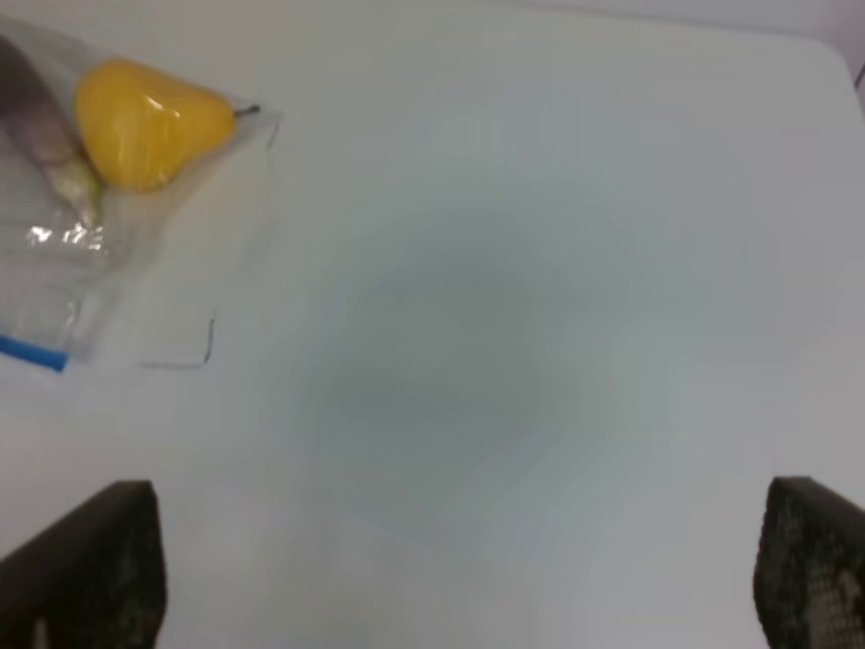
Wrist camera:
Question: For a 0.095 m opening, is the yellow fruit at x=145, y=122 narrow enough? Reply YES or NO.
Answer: YES

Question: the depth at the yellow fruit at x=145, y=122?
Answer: 48.1 cm

